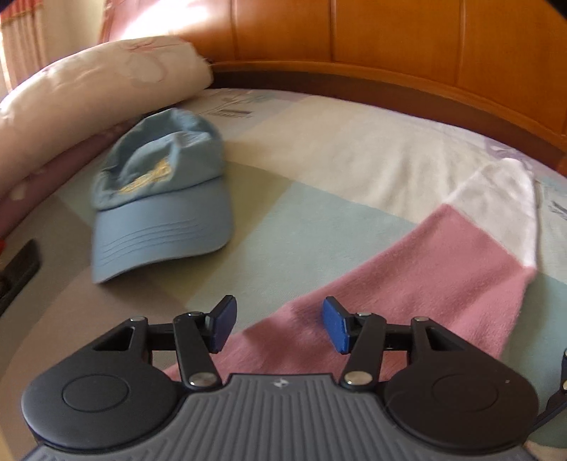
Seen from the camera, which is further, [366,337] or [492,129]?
[492,129]

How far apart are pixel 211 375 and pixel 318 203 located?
20.7 cm

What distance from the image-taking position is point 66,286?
193 mm

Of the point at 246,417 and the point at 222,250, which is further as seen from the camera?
the point at 222,250

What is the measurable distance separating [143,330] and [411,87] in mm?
521

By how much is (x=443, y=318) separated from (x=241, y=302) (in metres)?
0.142

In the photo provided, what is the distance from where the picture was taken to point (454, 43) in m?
0.293

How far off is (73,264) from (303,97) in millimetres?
482

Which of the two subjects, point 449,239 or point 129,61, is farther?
point 129,61

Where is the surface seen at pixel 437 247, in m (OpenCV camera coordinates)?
(0.130, 0.007, 0.193)

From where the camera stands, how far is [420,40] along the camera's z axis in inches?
12.88

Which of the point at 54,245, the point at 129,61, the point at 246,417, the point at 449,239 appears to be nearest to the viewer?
the point at 246,417

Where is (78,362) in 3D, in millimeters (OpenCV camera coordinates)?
(-60, 37, 55)

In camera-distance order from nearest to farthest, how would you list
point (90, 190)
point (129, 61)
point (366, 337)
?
point (366, 337) → point (90, 190) → point (129, 61)

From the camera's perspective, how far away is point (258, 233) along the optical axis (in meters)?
0.228

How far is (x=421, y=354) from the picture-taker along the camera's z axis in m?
0.065

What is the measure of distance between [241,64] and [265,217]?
19.91 inches

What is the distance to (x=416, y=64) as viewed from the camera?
362 millimetres

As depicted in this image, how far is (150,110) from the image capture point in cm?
43.2

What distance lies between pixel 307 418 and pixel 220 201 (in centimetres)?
22.2

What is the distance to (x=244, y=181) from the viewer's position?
0.928 feet

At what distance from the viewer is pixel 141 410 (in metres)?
0.045

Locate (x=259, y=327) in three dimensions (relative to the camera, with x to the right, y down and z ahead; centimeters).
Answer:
(-1.3, 5.4, 15.4)
